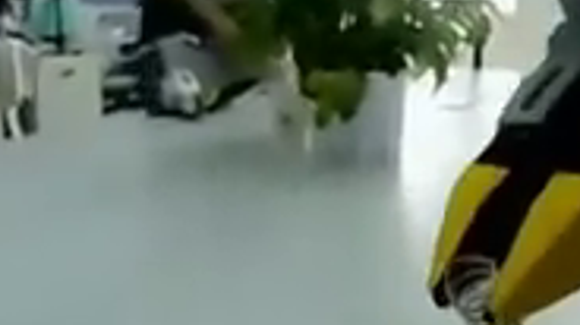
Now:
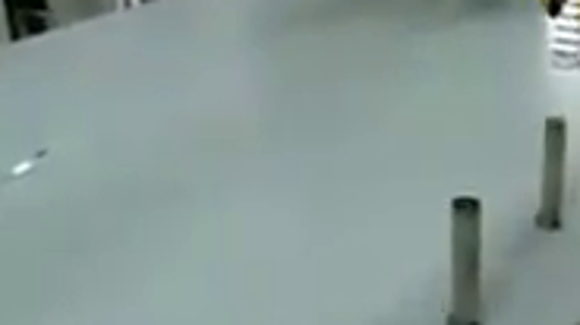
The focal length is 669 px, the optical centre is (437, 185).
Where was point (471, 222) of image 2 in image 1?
out of view
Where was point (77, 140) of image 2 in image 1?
out of view
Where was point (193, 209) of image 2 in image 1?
out of view
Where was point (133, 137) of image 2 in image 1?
out of view
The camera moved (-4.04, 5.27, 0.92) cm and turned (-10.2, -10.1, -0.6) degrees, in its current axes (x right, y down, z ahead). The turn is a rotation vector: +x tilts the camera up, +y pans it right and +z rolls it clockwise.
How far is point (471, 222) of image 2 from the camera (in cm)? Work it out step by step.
Same point in image 1: out of view, so can't triangulate
Depth ≈ 24.9 cm
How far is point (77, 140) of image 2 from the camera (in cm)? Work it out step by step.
Same point in image 1: out of view, so can't triangulate
Depth ≈ 50.1 cm
